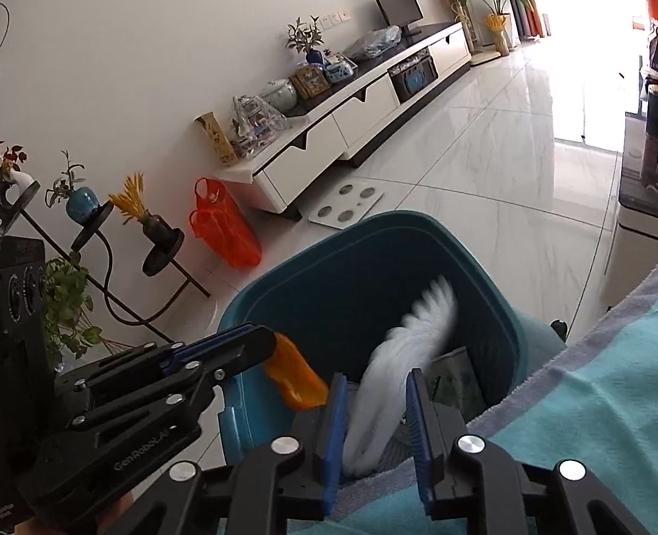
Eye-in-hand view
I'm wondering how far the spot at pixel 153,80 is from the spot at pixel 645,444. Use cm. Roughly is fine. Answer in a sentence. In the real scene, the spot at pixel 645,444 and the spot at pixel 153,80 are separated by 177 centimetres, point to point.
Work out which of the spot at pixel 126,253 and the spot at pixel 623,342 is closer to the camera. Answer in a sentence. Of the spot at pixel 126,253 and the spot at pixel 623,342, nearest the camera position is the spot at pixel 623,342.
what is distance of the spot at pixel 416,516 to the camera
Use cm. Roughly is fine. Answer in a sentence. The estimated depth of the spot at pixel 416,516 from the camera is 8 centimetres.
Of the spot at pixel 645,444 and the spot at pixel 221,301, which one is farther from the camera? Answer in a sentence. Of the spot at pixel 221,301 and the spot at pixel 645,444, the one farther from the camera is the spot at pixel 221,301.
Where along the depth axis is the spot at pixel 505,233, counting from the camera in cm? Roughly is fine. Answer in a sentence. The camera is separated from the spot at pixel 505,233 by 99 centimetres.
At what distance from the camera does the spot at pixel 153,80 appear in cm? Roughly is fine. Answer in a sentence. Along the camera's viewing axis, the spot at pixel 153,80 is 124 centimetres out.
